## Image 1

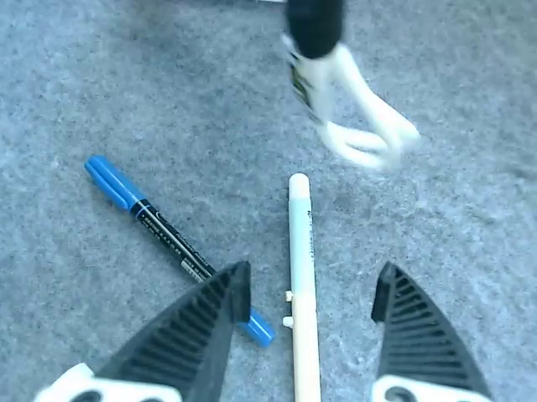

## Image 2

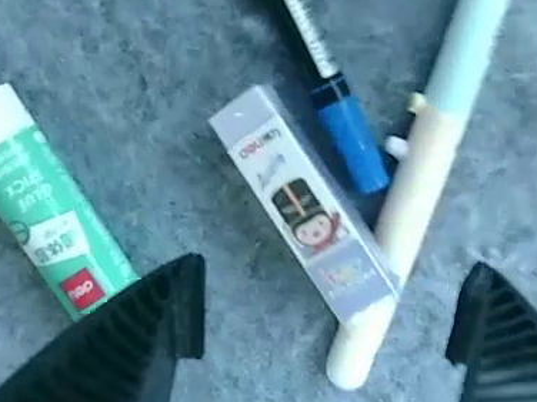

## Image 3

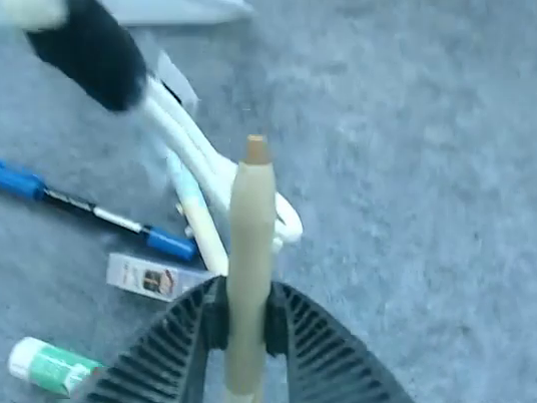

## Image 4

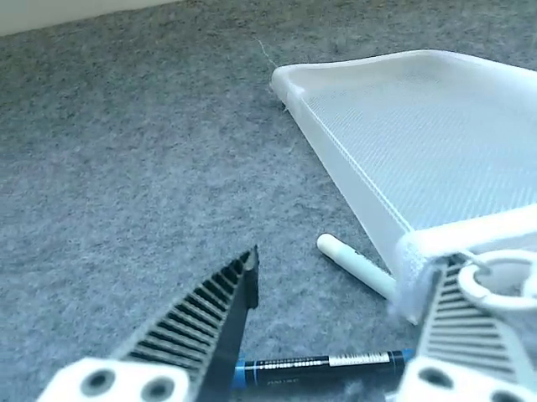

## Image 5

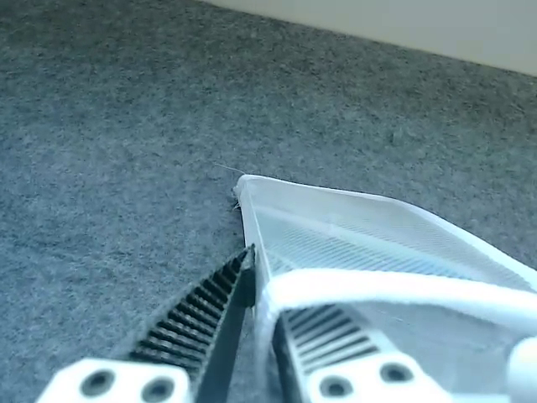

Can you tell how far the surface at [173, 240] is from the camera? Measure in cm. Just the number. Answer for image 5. 28.5
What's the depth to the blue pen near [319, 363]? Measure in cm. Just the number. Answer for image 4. 18.4
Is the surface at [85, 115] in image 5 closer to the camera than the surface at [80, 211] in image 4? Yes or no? no
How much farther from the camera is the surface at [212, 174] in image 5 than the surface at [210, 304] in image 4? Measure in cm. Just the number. 23.0
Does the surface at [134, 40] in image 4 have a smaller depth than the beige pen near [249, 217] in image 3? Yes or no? no
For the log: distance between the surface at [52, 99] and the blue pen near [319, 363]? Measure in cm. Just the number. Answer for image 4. 33.6
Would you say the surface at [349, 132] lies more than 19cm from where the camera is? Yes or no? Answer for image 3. yes
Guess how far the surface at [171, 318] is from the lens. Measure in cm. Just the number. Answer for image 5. 9.5
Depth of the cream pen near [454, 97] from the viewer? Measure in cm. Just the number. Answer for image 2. 16.2
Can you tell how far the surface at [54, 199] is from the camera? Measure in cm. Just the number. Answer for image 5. 29.0
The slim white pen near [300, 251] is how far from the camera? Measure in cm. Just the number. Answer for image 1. 19.6
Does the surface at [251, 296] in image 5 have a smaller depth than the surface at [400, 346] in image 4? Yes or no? yes
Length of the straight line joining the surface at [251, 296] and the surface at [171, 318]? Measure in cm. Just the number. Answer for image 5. 3.5
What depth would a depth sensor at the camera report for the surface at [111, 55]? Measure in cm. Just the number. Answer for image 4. 39.3
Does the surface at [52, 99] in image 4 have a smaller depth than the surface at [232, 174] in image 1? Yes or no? no
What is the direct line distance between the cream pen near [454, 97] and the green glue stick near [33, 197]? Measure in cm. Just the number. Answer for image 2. 10.7
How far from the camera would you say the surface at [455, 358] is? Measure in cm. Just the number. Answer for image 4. 7.4
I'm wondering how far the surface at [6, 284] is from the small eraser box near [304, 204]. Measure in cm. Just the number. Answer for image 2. 8.5
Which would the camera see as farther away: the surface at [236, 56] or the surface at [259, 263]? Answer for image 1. surface at [236, 56]
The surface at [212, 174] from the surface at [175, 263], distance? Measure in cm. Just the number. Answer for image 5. 8.7
